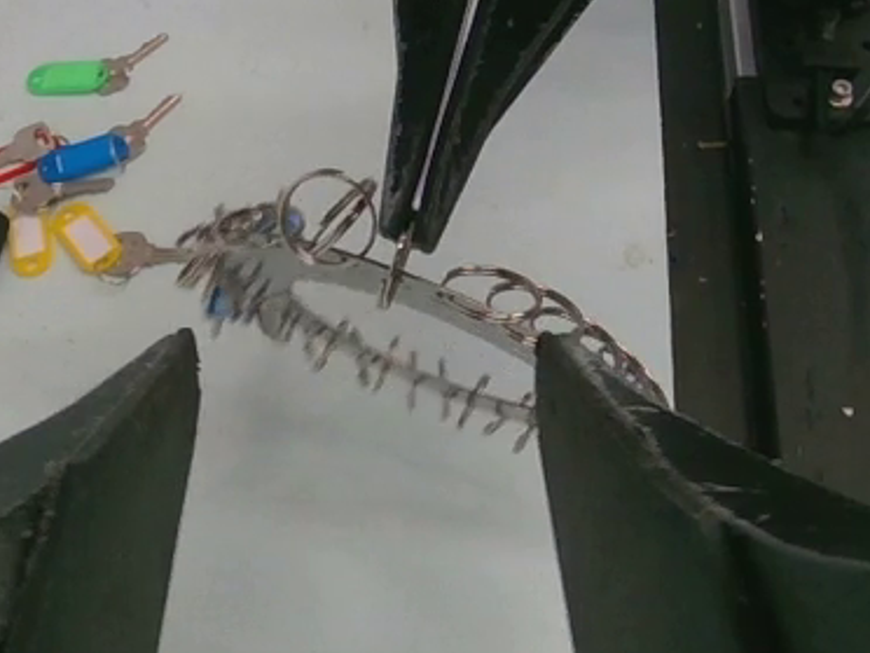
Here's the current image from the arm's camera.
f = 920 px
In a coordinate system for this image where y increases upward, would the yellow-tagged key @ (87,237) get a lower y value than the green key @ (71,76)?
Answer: Yes.
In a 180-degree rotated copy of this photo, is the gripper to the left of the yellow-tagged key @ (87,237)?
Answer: Yes.
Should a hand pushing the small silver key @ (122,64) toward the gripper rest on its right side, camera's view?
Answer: No.
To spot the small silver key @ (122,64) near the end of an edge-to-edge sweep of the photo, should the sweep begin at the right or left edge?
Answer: Right.
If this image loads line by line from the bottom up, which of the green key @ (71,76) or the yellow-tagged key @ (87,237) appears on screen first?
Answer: The yellow-tagged key.
